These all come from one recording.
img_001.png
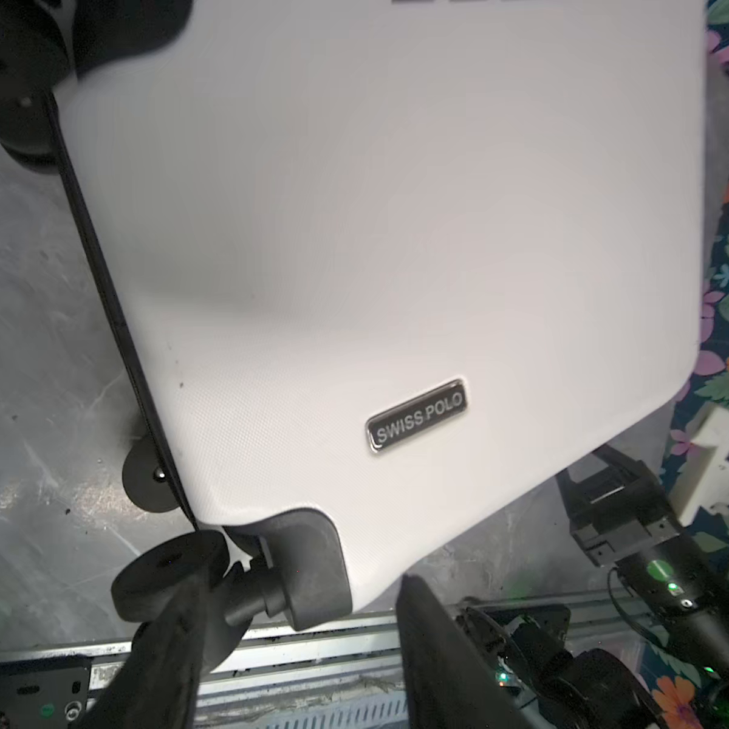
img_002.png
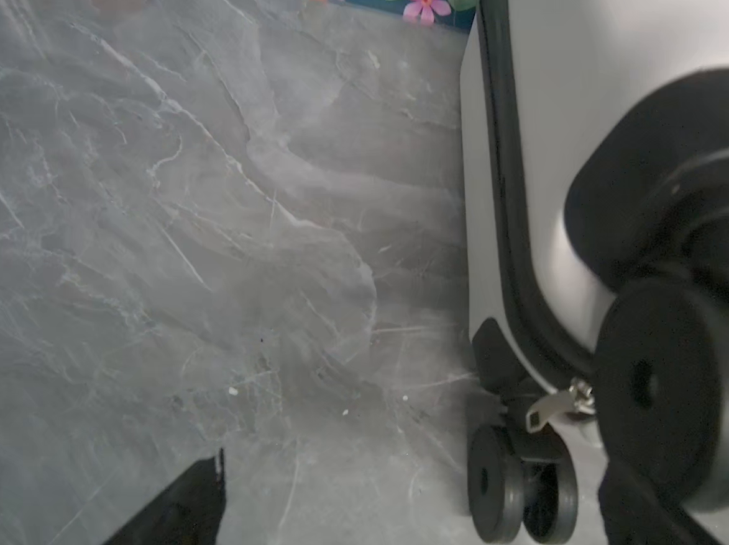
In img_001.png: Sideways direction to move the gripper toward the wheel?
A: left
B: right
A: left
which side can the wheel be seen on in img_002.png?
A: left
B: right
B: right
